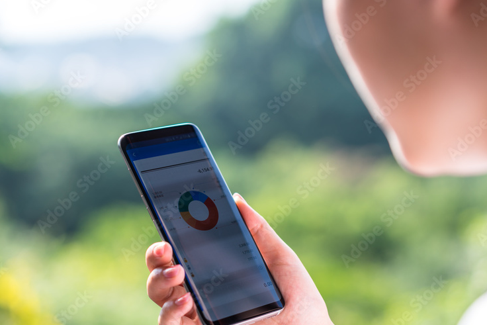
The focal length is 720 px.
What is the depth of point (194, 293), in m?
0.445
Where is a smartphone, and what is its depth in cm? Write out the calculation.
Position in the image: (201, 227)
Opposite edges: (149, 130), (253, 322)
Size in pixels = √((253 - 149)² + (322 - 130)²) = 218 px
True size ≈ 14.2 cm
Depth = focal length · true size / size in pixels = 720 · 14.2 / 218 = 46.9 cm
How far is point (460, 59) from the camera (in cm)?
32.5
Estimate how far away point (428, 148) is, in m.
0.355
